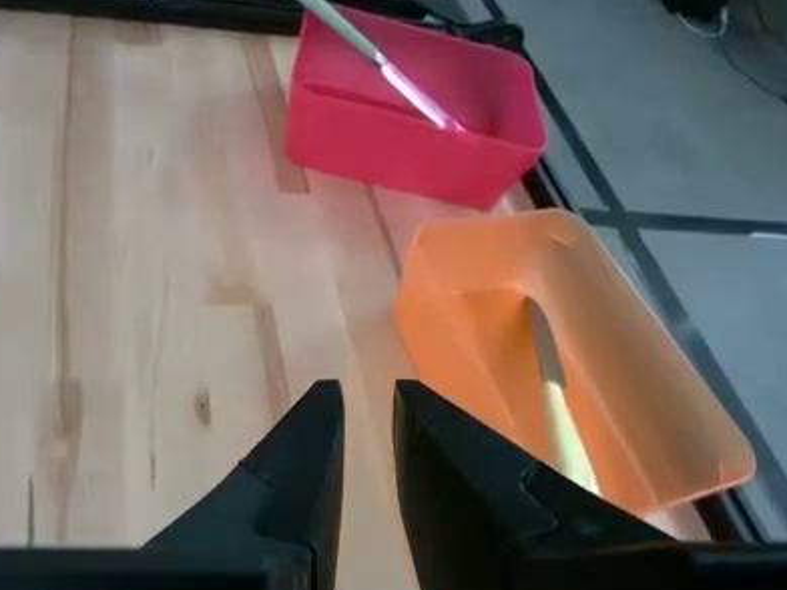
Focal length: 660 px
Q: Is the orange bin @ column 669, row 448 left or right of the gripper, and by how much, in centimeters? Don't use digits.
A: Right nineteen centimetres
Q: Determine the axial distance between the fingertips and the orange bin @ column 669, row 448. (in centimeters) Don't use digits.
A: Twenty-two centimetres
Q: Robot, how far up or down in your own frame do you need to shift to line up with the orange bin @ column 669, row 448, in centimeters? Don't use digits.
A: Down fifteen centimetres
